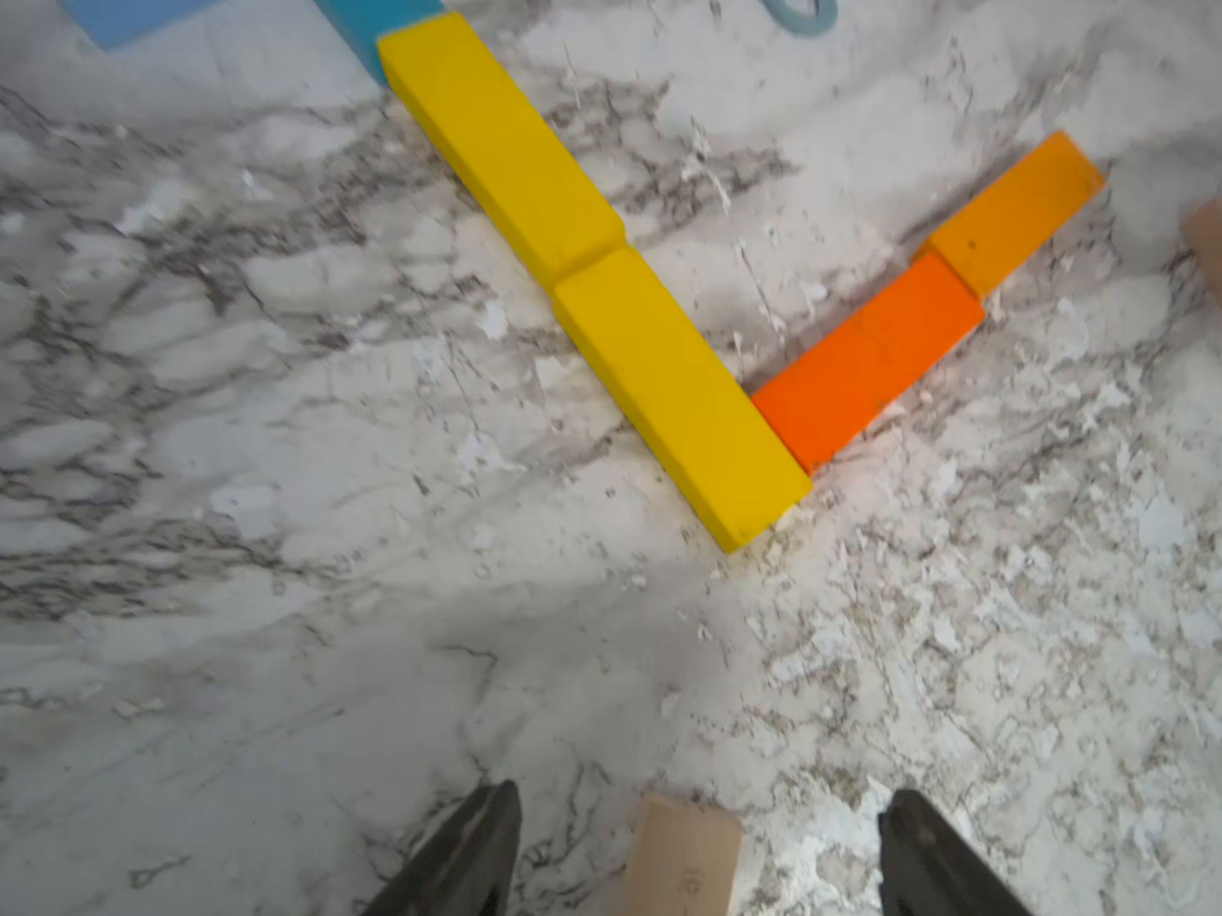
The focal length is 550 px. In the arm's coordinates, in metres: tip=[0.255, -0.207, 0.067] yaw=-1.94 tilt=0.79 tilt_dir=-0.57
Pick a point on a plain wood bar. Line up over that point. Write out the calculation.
Plain wood bar: pixel (676, 888)
Going straight down, the gripper lands at: (647, 763)
Error right in the image ≈ 0.007 m
Error up in the image ≈ -0.025 m
Image right, in the arm's axes = (cos(yaw), sin(yaw)) = (cos(-1.94), sin(-1.94)) = (-0.361, -0.933)
Image up, in the arm's axes = (-sin(yaw), cos(yaw)) = (0.933, -0.361)
Move = error right × image right + error up × image up = 0.007 × (-0.361, -0.933) + (-0.025) × (0.933, -0.361) = (-0.026, 0.002) m
Goal = tip + move = (0.255, -0.207) + (-0.026, 0.002) = (0.229, -0.205) m
Distance to move = √((-0.026)² + 0.002²) = 0.026 m
Lined up before moving (within 0.02 m)? 0.026 ≥ 0.02, so no
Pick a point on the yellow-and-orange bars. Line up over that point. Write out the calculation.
Yellow-and-orange bars: pixel (679, 398)
Going straight down, the gripper lands at: (647, 763)
Error right in the image ≈ 0.004 m
Error up in the image ≈ 0.093 m
Image right, in the arm's axes = (cos(yaw), sin(yaw)) = (cos(-1.94), sin(-1.94)) = (-0.361, -0.933)
Image up, in the arm's axes = (-sin(yaw), cos(yaw)) = (0.933, -0.361)
Move = error right × image right + error up × image up = 0.004 × (-0.361, -0.933) + 0.093 × (0.933, -0.361) = (0.085, -0.037) m
Goal = tip + move = (0.255, -0.207) + (0.085, -0.037) = (0.340, -0.244) m
Distance to move = √(0.085² + (-0.037)²) = 0.093 m
Lined up before moving (within 0.02 m)? 0.093 ≥ 0.02, so no
